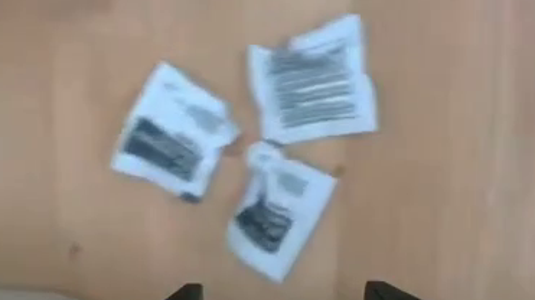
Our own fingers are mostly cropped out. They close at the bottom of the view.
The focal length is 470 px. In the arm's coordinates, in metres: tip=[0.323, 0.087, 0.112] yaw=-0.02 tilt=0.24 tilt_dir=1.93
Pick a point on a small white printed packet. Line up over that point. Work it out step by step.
Small white printed packet: pixel (180, 127)
Going straight down, the gripper lands at: (282, 227)
Error right in the image ≈ -0.048 m
Error up in the image ≈ 0.048 m
Image right, in the arm's axes = (cos(yaw), sin(yaw)) = (cos(-0.02), sin(-0.02)) = (1.000, -0.020)
Image up, in the arm's axes = (-sin(yaw), cos(yaw)) = (0.020, 1.000)
Move = error right * image right + error up * image up = -0.048 * (1.000, -0.020) + 0.048 * (0.020, 1.000) = (-0.047, 0.049) m
New position = tip + move = (0.323, 0.087) + (-0.047, 0.049) = (0.276, 0.136) m
Distance to move = sqrt((-0.047)^2 + 0.049^2) = 0.068 m
Lined up before moving (within 0.02 m)? 0.068 >= 0.02, so no
